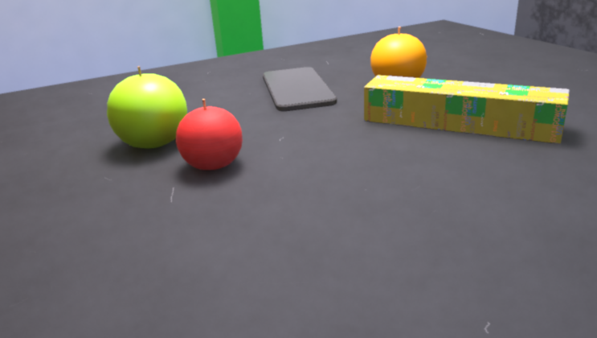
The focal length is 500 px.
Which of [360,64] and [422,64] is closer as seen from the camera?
[422,64]

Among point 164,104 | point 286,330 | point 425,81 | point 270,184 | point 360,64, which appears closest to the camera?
point 286,330

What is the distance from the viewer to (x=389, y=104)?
0.540 m

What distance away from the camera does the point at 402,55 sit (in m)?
0.621

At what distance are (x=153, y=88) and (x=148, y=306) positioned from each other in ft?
0.821

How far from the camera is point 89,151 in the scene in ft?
1.753

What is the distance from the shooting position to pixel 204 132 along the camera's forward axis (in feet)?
1.450

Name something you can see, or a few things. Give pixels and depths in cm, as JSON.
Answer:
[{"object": "box", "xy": [468, 107], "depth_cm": 50.4}, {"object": "phone", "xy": [298, 89], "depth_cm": 65.3}]

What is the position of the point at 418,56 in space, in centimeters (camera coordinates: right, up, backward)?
(14.8, 13.9, -62.6)

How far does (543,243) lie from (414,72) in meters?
0.333

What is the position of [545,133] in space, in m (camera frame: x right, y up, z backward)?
(0.234, 0.033, -0.482)

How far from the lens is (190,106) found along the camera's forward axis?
0.646 m

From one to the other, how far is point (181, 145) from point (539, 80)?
0.469m

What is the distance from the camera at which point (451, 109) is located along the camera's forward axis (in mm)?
513

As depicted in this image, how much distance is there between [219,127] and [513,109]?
0.279 meters

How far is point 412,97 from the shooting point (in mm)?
526

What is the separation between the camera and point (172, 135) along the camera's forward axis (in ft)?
1.690

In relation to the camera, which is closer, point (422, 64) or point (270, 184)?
point (270, 184)
